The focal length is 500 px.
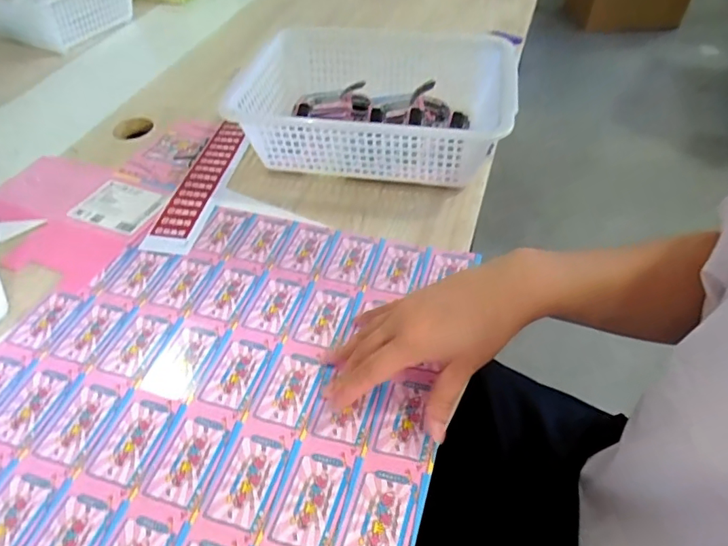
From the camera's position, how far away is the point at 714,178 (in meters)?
1.943

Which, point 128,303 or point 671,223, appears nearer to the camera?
point 128,303

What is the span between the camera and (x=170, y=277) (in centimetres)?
54.7

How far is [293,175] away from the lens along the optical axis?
2.186ft

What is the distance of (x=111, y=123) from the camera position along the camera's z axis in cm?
77.5

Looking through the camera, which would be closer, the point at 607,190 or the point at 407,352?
the point at 407,352

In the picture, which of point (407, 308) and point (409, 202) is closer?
point (407, 308)

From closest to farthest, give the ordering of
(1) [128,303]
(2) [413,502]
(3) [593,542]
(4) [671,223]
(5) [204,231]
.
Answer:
(2) [413,502] → (3) [593,542] → (1) [128,303] → (5) [204,231] → (4) [671,223]

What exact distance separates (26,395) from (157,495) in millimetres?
174

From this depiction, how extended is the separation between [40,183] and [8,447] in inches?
15.34

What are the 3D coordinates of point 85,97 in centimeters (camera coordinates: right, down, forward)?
(-58.3, -36.7, 103.7)

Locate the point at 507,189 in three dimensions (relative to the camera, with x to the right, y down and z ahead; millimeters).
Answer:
(507, -294, 1751)

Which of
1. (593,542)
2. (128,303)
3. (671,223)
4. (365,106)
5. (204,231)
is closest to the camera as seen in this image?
(593,542)

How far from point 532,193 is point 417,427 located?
157.3 cm

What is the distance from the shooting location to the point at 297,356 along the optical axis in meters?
0.471

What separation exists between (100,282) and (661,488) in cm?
55.6

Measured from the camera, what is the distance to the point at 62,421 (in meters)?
0.436

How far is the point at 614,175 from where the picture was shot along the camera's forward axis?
6.297 feet

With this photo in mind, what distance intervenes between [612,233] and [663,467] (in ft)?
5.488

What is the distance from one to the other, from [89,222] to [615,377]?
693 millimetres

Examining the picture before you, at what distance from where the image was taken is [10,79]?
92.2cm

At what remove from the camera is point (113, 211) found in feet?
2.071

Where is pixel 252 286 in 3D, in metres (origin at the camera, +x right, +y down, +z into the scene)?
(-0.119, 0.014, 0.532)
